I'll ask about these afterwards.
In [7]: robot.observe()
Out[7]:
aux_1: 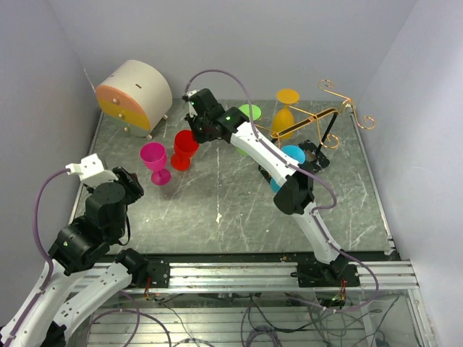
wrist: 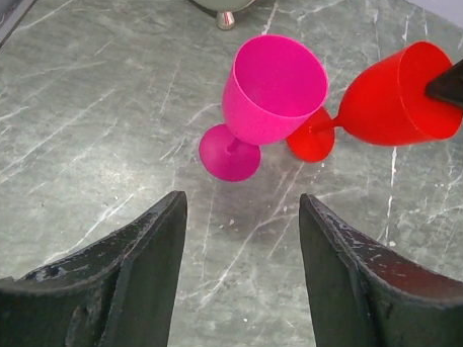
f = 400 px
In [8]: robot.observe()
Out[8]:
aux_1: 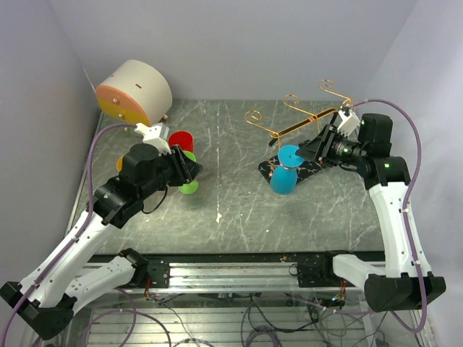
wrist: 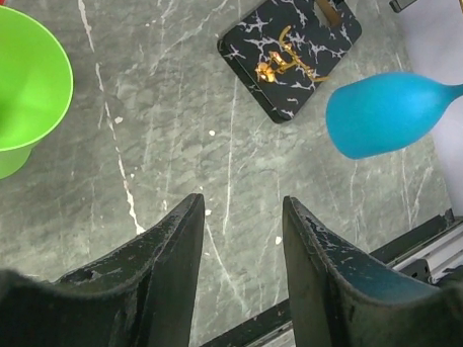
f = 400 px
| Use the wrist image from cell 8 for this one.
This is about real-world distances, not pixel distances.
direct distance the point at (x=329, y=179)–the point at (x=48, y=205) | 37.2 centimeters |
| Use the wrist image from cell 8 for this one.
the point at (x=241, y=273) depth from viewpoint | 47.3 centimeters |
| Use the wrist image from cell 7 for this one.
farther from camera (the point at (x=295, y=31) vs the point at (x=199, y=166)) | The point at (x=295, y=31) |
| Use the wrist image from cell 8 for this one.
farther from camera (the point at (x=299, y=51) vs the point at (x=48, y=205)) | The point at (x=299, y=51) |
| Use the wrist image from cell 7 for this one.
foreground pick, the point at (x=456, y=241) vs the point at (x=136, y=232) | The point at (x=136, y=232) |
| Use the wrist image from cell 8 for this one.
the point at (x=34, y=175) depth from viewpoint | 36.9 centimeters |
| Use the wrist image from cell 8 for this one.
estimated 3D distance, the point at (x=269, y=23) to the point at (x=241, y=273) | 32.9 centimeters |
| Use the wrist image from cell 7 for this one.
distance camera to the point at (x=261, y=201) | 46.2 centimeters |
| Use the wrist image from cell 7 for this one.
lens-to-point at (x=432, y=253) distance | 49.8 centimeters |
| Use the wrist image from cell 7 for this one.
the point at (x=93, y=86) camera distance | 45.8 centimeters |
